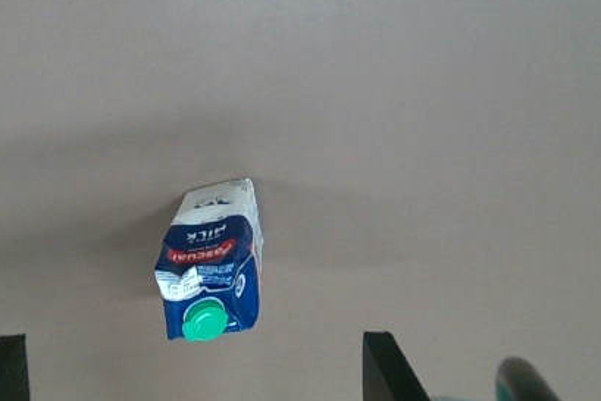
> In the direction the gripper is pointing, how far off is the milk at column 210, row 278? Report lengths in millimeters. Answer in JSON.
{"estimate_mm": 251}
